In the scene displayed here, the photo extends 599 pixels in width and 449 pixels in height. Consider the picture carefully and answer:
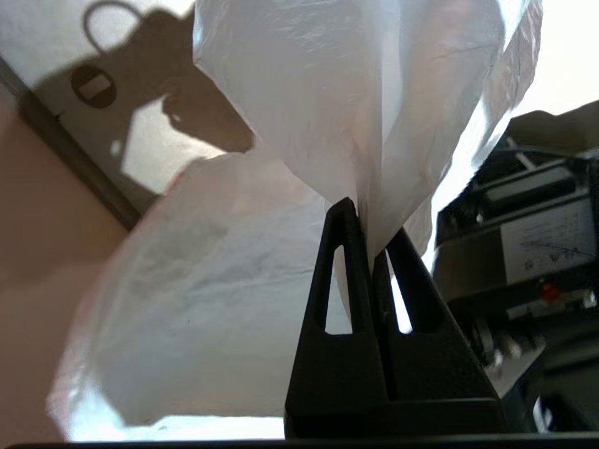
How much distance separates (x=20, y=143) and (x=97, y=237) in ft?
0.534

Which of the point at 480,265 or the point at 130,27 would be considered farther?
the point at 130,27

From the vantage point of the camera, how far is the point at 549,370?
0.291 m

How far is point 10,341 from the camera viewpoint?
0.470 m

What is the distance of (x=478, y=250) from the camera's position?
422 millimetres

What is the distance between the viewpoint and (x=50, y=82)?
607 millimetres

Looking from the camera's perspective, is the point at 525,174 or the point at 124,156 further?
the point at 124,156

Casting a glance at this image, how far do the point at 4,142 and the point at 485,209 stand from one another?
61.0 cm

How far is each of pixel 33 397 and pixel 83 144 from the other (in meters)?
0.372

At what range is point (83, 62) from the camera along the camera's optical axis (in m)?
0.589

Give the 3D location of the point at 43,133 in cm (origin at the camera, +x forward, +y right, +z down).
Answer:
(62.5, -37.5, -13.4)

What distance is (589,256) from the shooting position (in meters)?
0.420

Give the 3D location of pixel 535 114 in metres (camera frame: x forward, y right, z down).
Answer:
(0.604, 0.360, -0.168)

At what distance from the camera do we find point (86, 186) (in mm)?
668

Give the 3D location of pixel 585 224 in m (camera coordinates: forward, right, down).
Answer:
(0.401, 0.294, 0.000)

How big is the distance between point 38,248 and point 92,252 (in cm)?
8.5

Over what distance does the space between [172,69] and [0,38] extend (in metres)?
0.227

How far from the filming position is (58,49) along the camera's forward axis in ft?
1.907

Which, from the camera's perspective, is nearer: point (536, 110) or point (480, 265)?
point (480, 265)

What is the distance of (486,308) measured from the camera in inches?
18.33

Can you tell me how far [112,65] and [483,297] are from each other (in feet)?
1.896
